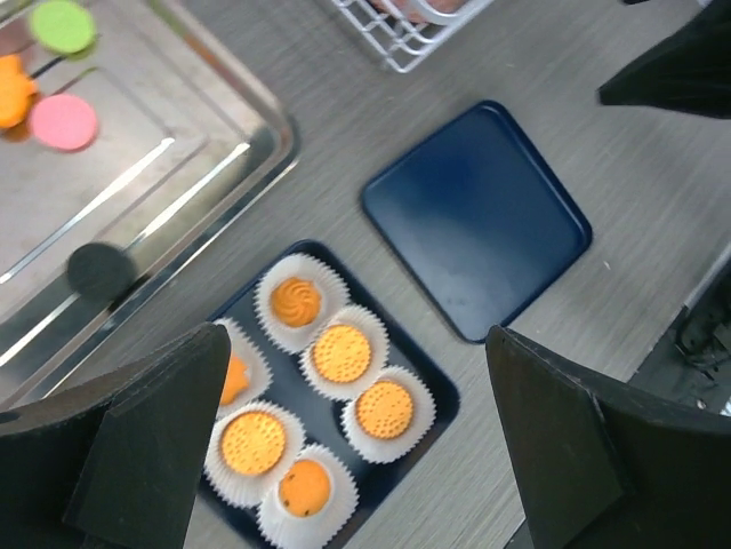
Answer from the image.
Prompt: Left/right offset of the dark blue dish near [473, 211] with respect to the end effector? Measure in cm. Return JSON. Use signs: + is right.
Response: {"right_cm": 10.9}

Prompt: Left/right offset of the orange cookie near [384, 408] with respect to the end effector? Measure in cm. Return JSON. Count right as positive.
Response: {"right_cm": 1.9}

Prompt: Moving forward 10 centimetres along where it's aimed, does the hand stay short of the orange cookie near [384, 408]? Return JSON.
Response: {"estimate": false}

